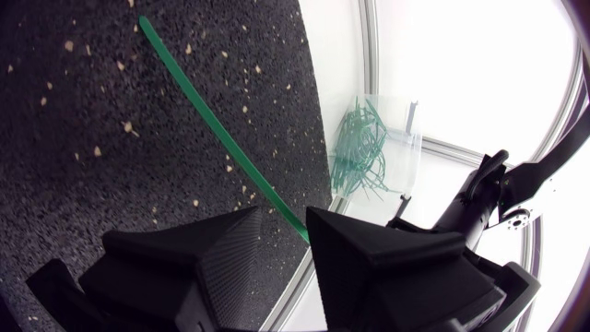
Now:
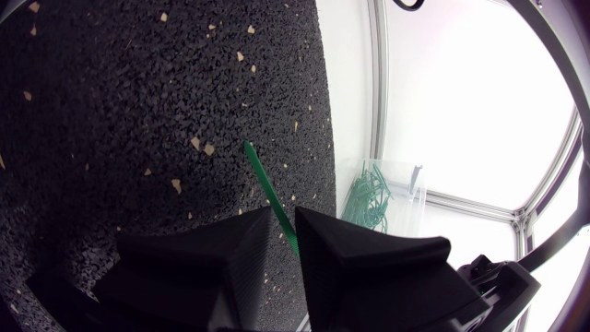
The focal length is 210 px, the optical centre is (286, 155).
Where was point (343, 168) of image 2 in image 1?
[329, 88]
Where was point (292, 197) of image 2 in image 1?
[256, 68]
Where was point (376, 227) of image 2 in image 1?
[371, 154]
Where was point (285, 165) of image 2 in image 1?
[243, 26]
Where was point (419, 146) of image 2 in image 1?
[415, 87]
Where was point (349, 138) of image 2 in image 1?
[334, 59]
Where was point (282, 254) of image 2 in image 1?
[250, 140]
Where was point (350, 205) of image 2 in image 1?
[342, 134]
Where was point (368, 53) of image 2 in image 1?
out of view
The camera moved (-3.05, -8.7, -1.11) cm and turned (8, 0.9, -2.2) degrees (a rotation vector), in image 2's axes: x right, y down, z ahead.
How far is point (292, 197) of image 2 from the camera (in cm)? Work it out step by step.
Same point in image 1: (256, 68)
Lens distortion: too large to triangulate
Estimated depth ~ 18.2 cm
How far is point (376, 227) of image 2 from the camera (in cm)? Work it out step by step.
Same point in image 1: (371, 154)
Lens distortion: too large to triangulate
Estimated depth ~ 37.1 cm
